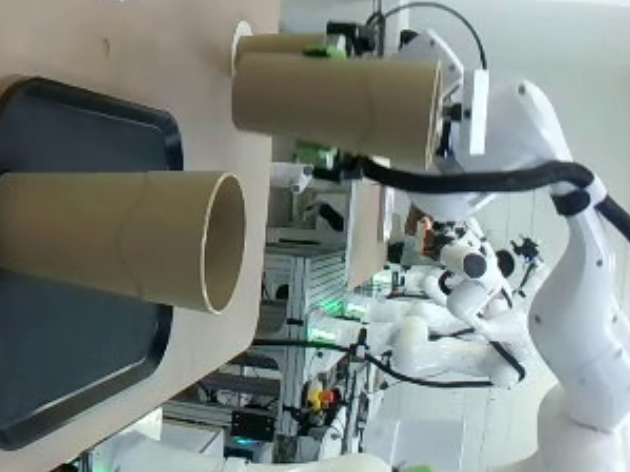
Say the depth of the surface at (x=142, y=114).
[1] 67.0 cm [2] 129.5 cm
Answer:
1
Say the depth of the surface at (x=154, y=66).
[1] 103.1 cm [2] 71.0 cm [3] 48.8 cm
Answer:
2
Say the depth of the surface at (x=154, y=249).
[1] 9.4 cm [2] 42.0 cm [3] 15.5 cm [4] 25.5 cm
Answer:
2
Say the depth of the surface at (x=152, y=422).
[1] 114.6 cm [2] 251.6 cm
Answer:
1
Say the depth of the surface at (x=584, y=68).
[1] 674.7 cm [2] 1041.6 cm [3] 283.1 cm [4] 437.1 cm
Answer:
4
Say the depth of the surface at (x=106, y=325).
[1] 125.7 cm [2] 34.0 cm [3] 65.4 cm
Answer:
3
